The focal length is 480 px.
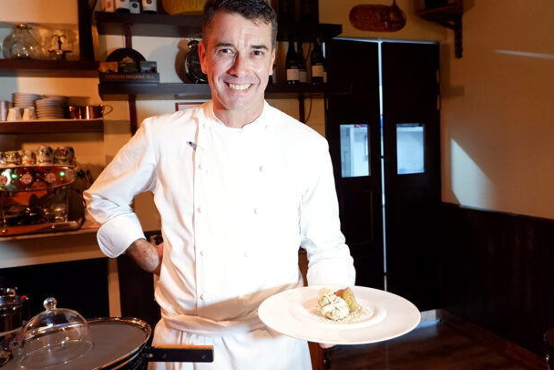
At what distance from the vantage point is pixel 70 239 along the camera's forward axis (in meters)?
2.96

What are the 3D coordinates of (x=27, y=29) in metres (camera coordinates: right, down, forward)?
(-1.47, -0.92, 2.81)

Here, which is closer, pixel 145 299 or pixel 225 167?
pixel 225 167

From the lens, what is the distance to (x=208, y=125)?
4.68 feet

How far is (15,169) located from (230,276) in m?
1.78

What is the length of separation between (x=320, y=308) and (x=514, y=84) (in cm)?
268

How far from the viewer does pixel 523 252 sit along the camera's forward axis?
10.3 ft

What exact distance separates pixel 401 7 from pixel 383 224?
1650mm

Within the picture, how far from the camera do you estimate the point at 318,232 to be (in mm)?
1452

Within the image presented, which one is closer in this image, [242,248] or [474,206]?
[242,248]

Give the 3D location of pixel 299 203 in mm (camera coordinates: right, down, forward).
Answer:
(68, 57, 1476)

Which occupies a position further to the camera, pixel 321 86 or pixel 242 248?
pixel 321 86

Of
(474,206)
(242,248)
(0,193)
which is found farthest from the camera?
(474,206)

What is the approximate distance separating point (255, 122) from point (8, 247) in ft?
7.11

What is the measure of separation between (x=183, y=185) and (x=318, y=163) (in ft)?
1.35

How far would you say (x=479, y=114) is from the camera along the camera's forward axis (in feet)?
11.4

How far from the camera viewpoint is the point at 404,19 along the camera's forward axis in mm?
3578

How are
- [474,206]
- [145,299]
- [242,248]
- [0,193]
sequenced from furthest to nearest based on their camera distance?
[474,206]
[145,299]
[0,193]
[242,248]

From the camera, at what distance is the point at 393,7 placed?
3.54 meters

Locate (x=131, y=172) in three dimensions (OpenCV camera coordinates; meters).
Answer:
(-0.43, -0.04, 1.41)

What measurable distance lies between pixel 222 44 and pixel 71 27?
213 centimetres

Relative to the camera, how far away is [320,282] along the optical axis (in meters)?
1.39

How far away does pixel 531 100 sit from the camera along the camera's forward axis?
3053mm
